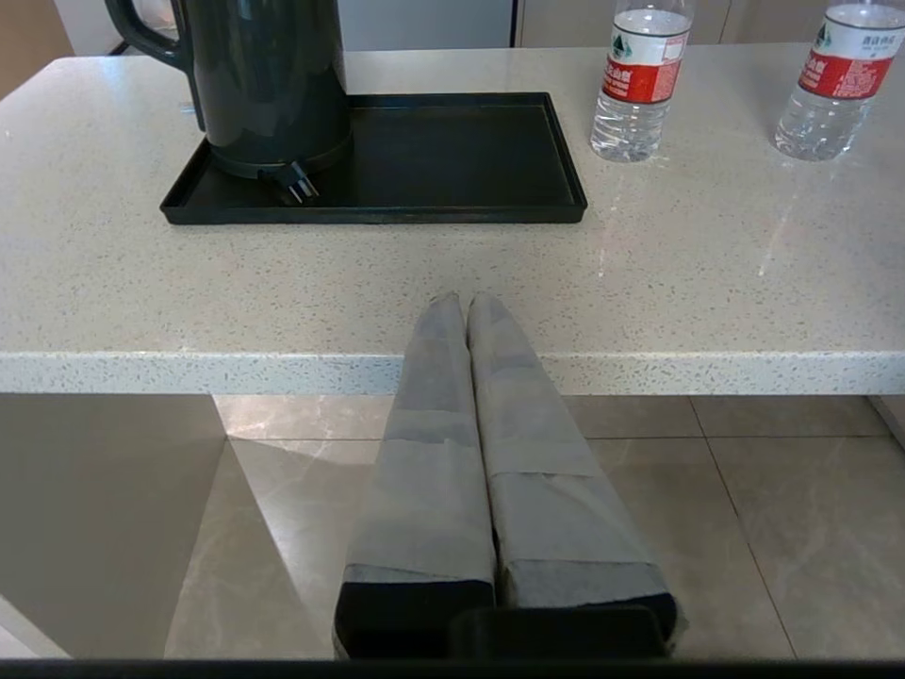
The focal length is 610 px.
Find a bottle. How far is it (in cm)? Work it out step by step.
Position in the image: (864, 26)
Endpoints: (809, 56), (877, 89)
Size in the image = √((877 - 809)² + (89 - 56)²) = 76 px
Real size ≈ 6.2 cm
Distance from the camera = focal length · real size / size in the image = 610 · 6.2 / 76 = 49.8 cm
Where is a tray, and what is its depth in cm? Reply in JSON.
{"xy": [458, 158], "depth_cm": 58.3}
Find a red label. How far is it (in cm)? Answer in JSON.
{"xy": [835, 76], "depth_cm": 51.3}
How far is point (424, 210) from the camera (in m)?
0.496
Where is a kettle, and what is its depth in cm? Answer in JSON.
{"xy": [257, 50], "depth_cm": 48.8}
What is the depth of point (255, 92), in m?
0.510
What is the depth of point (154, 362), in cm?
40.8
